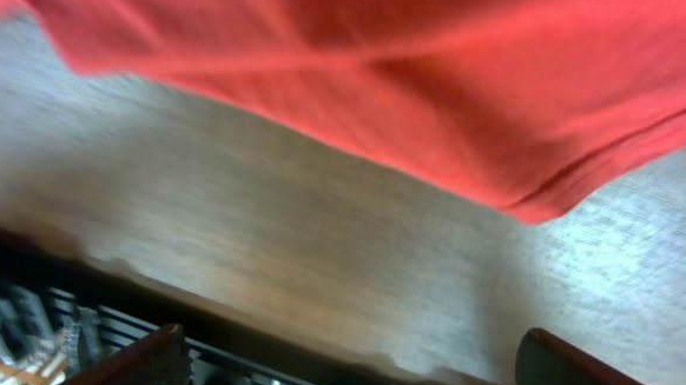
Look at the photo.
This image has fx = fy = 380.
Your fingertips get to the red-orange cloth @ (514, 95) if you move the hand 6.3 centimetres to the right, 4.8 centimetres up and 8.3 centimetres forward.
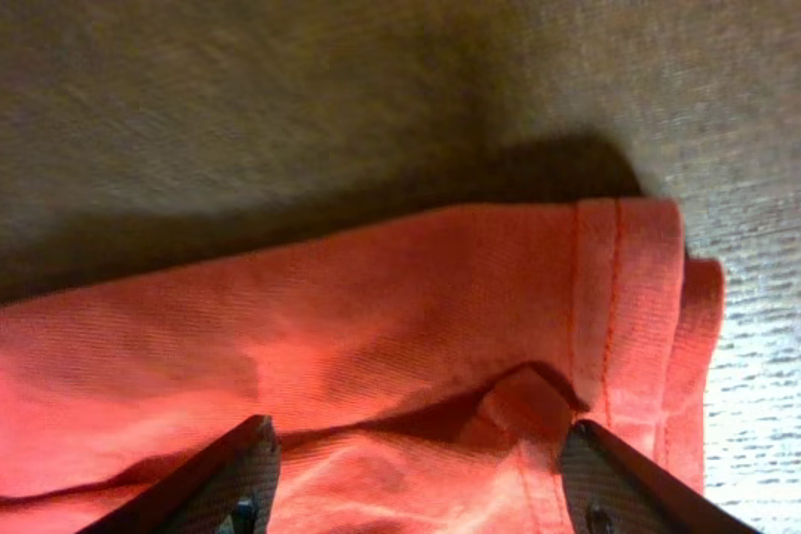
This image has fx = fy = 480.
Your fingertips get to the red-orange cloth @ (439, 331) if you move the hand 0.4 centimetres to the right, 2.3 centimetres up and 0.4 centimetres forward.
